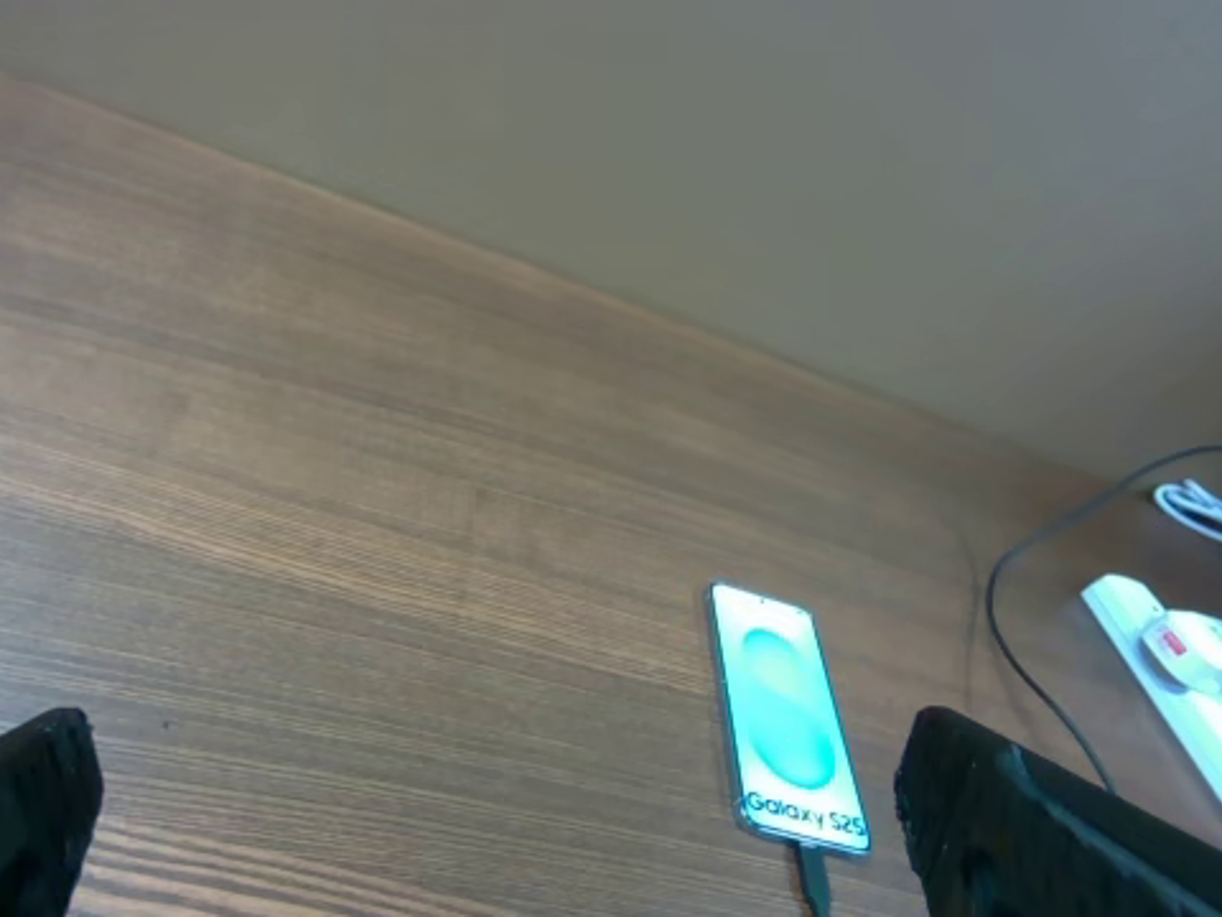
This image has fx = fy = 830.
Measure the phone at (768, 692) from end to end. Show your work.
True size: about 14.1 cm
Edges: (742, 590), (807, 841)
Apparent size = sqrt((807 - 742)^2 + (841 - 590)^2) = 259 px
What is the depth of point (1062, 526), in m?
0.715
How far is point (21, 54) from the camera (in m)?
0.589
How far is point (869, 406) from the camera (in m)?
0.737
